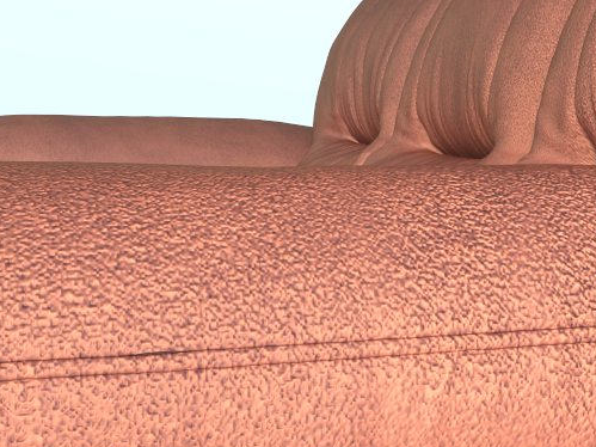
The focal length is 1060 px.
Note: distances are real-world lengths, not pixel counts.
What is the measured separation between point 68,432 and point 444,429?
0.13 meters

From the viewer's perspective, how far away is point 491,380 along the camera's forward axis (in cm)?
37

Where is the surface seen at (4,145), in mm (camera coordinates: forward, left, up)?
(2211, 586, 157)

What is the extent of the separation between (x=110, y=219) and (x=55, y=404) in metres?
0.07

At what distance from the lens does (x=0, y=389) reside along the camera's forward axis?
336mm

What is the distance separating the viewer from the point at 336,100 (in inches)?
85.8

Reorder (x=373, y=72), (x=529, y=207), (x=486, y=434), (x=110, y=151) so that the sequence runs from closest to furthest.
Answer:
(x=486, y=434)
(x=529, y=207)
(x=373, y=72)
(x=110, y=151)

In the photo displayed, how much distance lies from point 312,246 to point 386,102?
1462 mm

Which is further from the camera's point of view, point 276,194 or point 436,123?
point 436,123

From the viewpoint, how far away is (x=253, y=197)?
1.27ft

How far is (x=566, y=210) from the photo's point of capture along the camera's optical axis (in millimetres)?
403

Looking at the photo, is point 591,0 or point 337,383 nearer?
point 337,383

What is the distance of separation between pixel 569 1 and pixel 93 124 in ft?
4.29

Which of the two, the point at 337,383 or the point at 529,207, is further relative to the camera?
the point at 529,207

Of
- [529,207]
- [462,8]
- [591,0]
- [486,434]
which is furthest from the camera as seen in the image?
[462,8]

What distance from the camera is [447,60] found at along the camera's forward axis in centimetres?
153

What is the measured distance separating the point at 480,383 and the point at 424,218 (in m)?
0.06

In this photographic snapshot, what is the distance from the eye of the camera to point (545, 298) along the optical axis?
0.38 meters

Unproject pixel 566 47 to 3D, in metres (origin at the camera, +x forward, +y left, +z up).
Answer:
(1.16, -0.30, 0.20)

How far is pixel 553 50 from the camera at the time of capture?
48.8 inches

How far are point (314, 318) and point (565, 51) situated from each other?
2.88 ft

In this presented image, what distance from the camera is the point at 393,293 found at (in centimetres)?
37

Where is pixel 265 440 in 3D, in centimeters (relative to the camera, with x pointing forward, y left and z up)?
(35, 1, -7)
